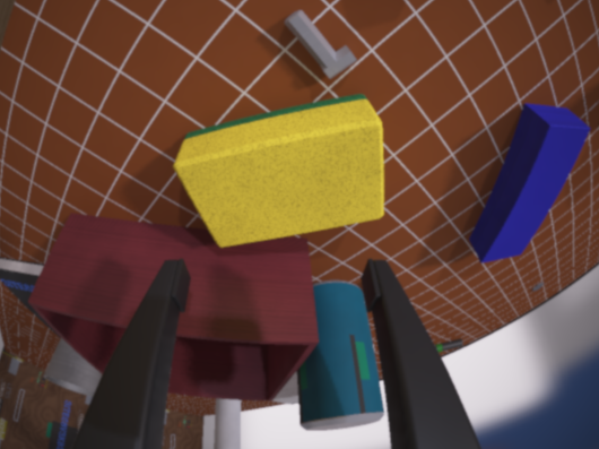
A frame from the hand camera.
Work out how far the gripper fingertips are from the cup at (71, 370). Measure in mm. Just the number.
303
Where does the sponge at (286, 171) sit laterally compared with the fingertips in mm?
right 5
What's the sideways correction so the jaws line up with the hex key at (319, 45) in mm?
right 19
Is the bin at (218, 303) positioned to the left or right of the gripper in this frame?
left
